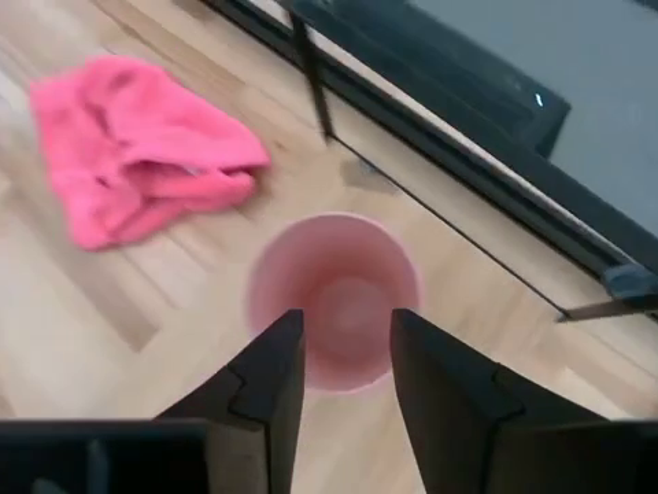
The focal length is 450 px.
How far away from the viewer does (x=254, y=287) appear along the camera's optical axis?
0.691ft

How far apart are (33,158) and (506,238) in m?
0.437

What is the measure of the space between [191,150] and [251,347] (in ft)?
0.993

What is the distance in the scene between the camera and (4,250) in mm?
400

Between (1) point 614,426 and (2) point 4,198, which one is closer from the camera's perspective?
(1) point 614,426

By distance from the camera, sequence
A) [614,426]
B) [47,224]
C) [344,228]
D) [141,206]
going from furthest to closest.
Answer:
1. [47,224]
2. [141,206]
3. [344,228]
4. [614,426]

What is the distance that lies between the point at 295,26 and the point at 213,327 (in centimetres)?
20.2

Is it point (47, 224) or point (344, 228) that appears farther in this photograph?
point (47, 224)

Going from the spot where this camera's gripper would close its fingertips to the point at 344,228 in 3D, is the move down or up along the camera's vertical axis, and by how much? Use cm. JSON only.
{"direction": "up", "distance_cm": 2.8}

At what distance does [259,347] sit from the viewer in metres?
0.081

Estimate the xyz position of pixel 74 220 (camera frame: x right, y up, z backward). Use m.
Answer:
(-0.222, 0.023, -0.376)

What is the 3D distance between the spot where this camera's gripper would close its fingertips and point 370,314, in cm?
19.3

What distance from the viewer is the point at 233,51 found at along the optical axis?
1.354ft

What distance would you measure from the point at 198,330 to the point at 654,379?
316mm

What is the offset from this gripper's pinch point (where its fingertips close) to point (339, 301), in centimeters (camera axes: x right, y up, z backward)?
(0.1, -1.8, -19.4)

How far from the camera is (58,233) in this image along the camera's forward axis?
39.6 cm

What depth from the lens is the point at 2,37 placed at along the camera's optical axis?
0.458 metres

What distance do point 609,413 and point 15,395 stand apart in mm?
464

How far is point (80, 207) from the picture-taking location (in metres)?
0.376

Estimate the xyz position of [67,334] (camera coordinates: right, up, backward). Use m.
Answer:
(-0.226, -0.075, -0.372)

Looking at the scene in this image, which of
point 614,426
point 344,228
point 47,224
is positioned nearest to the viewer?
point 614,426

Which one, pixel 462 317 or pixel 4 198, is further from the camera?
pixel 4 198

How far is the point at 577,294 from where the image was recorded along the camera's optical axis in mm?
324

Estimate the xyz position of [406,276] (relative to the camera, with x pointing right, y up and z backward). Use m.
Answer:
(0.036, -0.014, -0.210)

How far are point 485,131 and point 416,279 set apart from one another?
67mm

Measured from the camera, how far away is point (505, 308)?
289mm

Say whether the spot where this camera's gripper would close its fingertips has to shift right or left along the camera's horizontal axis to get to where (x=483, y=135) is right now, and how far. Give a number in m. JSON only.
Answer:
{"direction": "right", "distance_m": 0.055}
